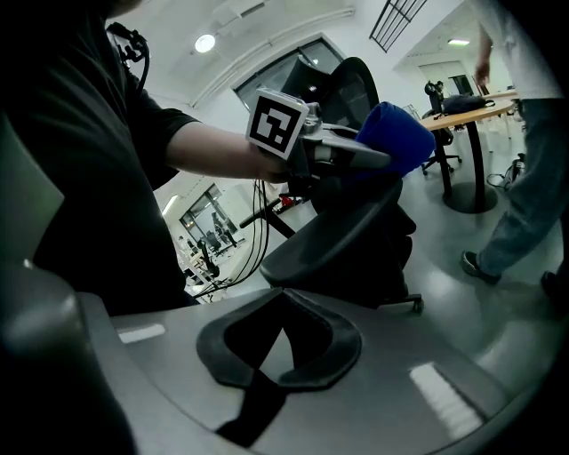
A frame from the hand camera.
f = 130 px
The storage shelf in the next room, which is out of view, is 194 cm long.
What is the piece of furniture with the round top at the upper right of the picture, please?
A wooden-topped table.
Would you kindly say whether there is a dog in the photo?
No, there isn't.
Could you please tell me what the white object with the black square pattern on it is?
It is a fiducial marker, mounted on a handheld gripper device.
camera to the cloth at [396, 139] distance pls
0.12 m.
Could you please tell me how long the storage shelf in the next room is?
The storage shelf in the next room is 194 cm long.
